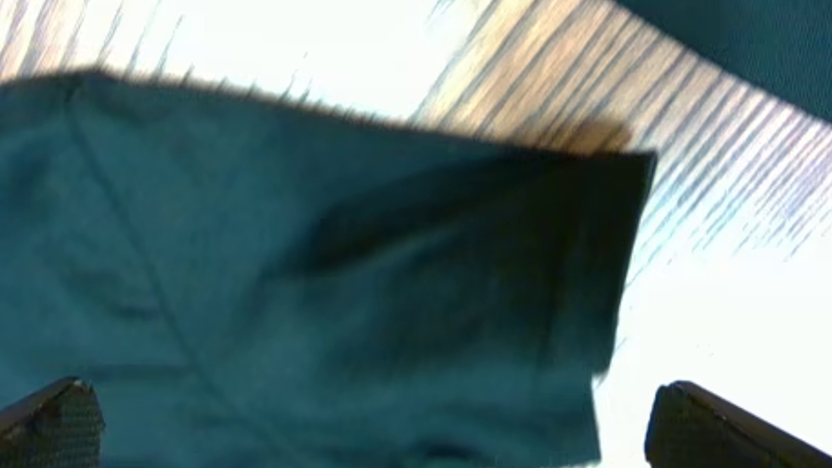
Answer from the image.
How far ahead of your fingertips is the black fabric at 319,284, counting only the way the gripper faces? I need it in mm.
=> 101 mm
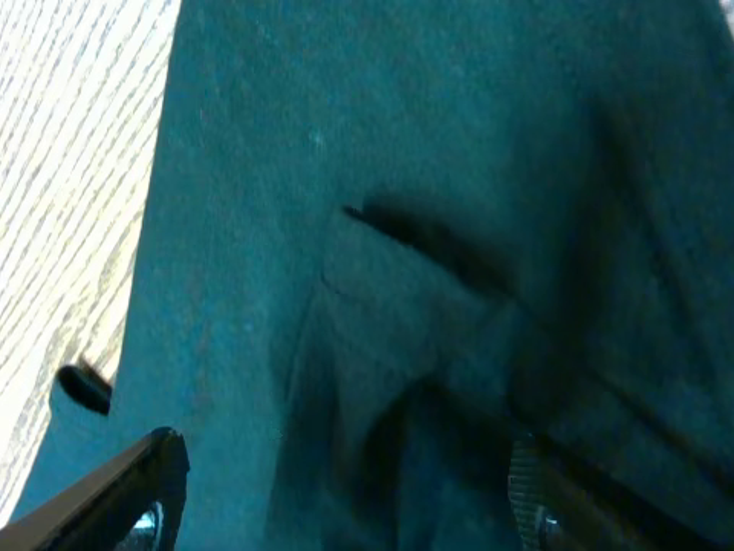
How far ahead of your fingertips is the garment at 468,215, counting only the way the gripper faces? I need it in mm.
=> 30 mm
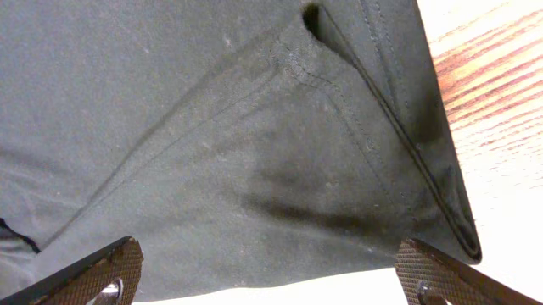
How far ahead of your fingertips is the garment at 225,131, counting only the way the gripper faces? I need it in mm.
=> 86 mm
